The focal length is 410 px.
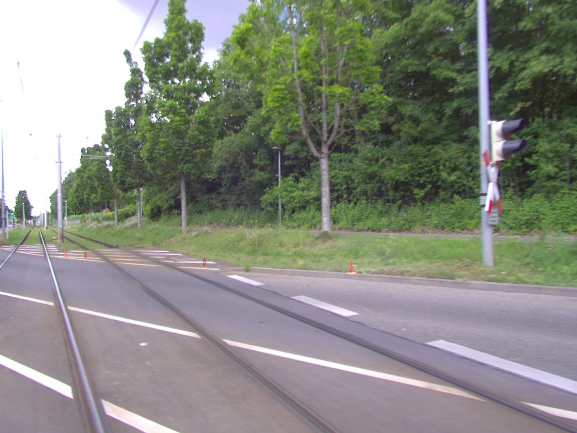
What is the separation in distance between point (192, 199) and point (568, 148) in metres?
27.5

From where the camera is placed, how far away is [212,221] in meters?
27.9

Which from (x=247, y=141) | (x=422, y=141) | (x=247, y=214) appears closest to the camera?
(x=422, y=141)

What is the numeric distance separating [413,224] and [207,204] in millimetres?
18818

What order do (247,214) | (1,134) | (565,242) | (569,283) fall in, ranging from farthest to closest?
(1,134), (247,214), (565,242), (569,283)

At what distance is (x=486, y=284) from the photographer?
7.63m

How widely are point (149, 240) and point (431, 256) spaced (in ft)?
56.5

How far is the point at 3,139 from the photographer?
2833 centimetres

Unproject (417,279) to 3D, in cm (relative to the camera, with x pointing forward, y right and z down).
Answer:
(827, 249, 119)

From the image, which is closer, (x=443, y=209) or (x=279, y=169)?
(x=443, y=209)

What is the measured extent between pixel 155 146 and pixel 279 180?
20.9ft

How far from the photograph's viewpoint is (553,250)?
28.6 ft

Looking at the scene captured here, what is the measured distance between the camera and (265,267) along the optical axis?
33.2 feet

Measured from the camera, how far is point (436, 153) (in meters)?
15.1

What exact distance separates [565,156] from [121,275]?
13.2 m

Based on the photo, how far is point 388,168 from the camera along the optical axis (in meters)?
16.3

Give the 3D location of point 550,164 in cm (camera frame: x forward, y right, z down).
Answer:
(1205, 716, -139)

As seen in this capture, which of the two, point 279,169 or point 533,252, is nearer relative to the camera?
point 533,252

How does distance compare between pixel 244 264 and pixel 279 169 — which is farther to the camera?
pixel 279 169

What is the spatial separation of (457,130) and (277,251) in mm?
8362

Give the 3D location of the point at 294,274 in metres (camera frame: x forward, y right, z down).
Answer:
(9.46, 0.12, 1.30)

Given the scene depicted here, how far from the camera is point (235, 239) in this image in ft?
49.0

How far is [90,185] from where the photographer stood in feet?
144
